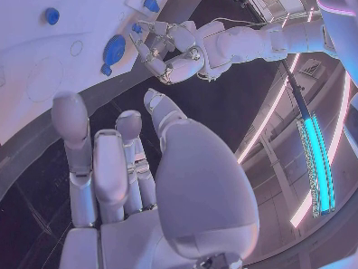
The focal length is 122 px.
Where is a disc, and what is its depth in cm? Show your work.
Location: (114, 53)
Edges: (106, 65), (121, 36)
Size in pixels = sqrt((121 - 106)^2 + (65 - 36)^2) = 33 px
Real size: about 6.2 cm
Distance = focal length * real size / size in pixels = 122 * 6.2 / 33 = 22.9 cm
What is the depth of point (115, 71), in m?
0.326
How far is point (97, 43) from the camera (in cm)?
18.9
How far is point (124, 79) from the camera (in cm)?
43.0
